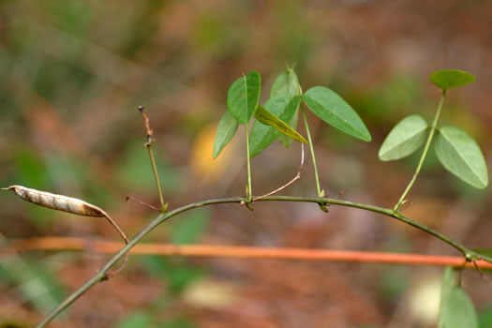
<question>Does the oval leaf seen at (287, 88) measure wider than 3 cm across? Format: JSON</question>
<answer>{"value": false}</answer>
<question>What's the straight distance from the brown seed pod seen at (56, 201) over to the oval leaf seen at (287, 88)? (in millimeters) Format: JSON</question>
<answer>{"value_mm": 108}</answer>
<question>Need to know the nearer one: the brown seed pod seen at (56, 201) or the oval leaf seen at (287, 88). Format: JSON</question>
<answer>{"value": "brown seed pod"}</answer>
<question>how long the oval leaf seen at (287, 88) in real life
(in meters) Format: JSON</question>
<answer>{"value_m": 0.033}</answer>
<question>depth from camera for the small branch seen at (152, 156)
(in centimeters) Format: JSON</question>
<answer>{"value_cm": 27.8}</answer>
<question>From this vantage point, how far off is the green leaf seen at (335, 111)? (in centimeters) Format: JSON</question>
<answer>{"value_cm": 29.4}</answer>
